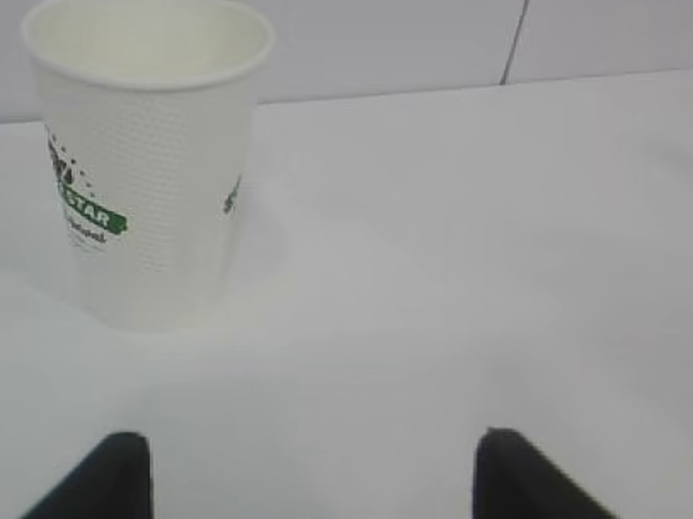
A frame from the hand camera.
### Point to the paper cup, then give the depth in centimetres. If it isn't there, say 'None'.
(150, 155), 27.8 cm

### The spot at pixel (603, 518) or the spot at pixel (382, 167), farther from camera?
spot at pixel (382, 167)

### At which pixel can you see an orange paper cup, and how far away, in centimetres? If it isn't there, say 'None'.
None

